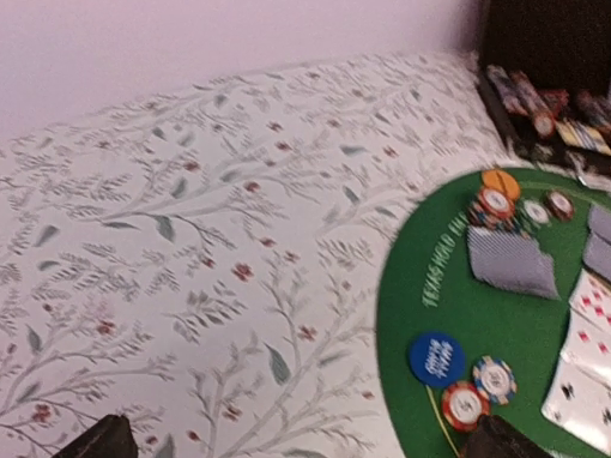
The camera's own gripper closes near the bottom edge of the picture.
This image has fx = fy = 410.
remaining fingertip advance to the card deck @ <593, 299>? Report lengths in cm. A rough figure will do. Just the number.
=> 22
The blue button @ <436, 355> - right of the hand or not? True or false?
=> true
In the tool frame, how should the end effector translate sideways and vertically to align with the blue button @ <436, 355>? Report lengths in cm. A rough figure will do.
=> right by 11 and down by 13
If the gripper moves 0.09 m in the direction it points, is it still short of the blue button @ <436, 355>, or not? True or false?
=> true
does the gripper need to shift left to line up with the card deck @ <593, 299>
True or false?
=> false
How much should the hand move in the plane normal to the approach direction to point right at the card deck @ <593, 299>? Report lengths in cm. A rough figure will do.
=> right by 30 and down by 12
